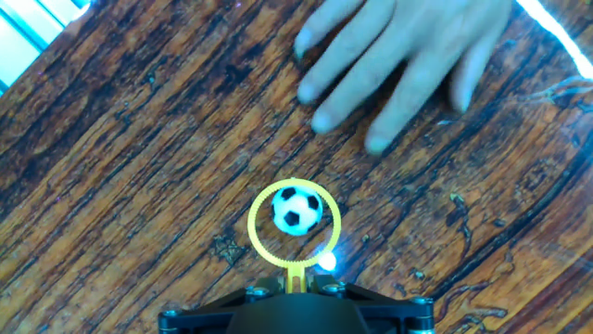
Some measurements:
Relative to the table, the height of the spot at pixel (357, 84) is 0.043 m.
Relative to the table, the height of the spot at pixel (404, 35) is 0.053 m.
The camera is 0.299 m above the table.
